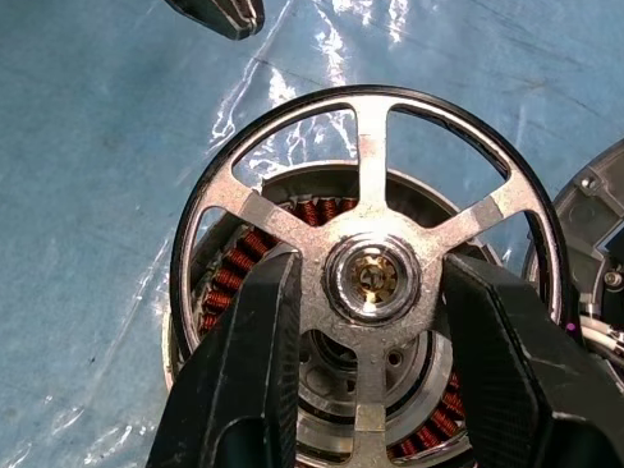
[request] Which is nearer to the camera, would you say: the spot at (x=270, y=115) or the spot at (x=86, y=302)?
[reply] the spot at (x=270, y=115)
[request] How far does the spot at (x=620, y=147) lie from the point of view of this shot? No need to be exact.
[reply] 126 mm
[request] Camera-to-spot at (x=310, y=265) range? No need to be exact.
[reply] 96 mm
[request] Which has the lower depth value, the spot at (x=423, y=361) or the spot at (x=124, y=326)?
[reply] the spot at (x=423, y=361)
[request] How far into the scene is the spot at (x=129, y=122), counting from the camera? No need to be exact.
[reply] 177 mm
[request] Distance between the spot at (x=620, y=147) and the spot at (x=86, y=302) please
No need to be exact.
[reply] 157 mm
